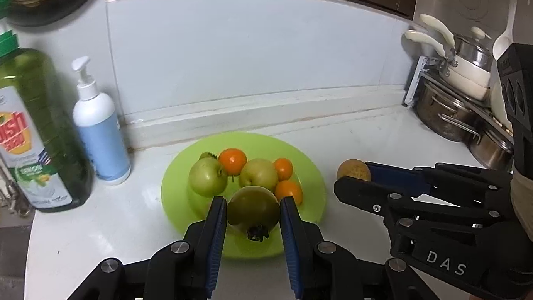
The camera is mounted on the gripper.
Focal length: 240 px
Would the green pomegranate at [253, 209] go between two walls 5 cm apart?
yes
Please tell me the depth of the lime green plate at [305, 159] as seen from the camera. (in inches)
around 14.1 in
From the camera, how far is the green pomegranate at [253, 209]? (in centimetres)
around 10.8 cm
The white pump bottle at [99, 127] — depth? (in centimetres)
around 24.8 cm
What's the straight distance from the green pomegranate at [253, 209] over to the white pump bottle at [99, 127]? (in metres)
around 0.239 m
